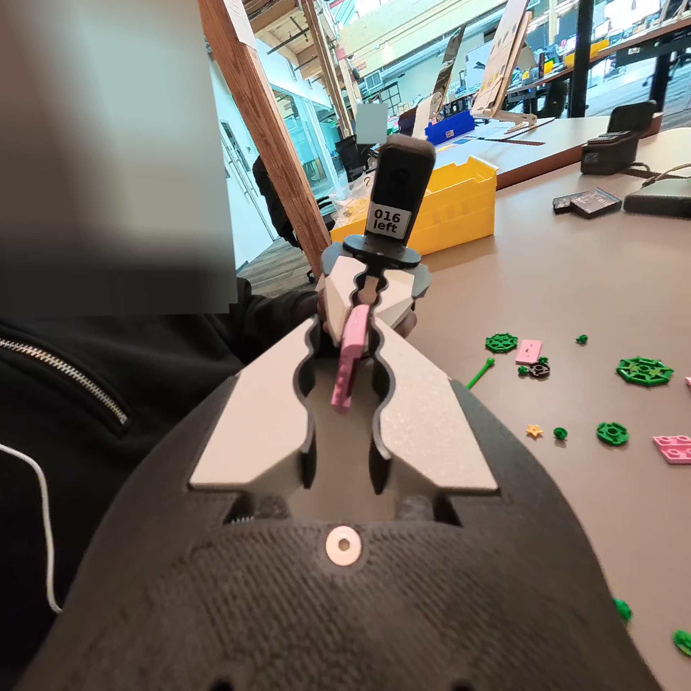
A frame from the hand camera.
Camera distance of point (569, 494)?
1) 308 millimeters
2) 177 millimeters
2) 177 millimeters
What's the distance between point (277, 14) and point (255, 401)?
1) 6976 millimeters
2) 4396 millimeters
1) 6976 millimeters
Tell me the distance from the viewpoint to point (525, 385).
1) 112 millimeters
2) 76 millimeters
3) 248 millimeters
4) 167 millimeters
3) 248 millimeters
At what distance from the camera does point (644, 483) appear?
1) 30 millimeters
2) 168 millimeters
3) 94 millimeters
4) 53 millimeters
2) 168 millimeters
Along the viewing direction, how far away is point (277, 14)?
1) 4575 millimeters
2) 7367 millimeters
1) 4575 millimeters
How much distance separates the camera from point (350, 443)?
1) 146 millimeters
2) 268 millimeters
2) 268 millimeters
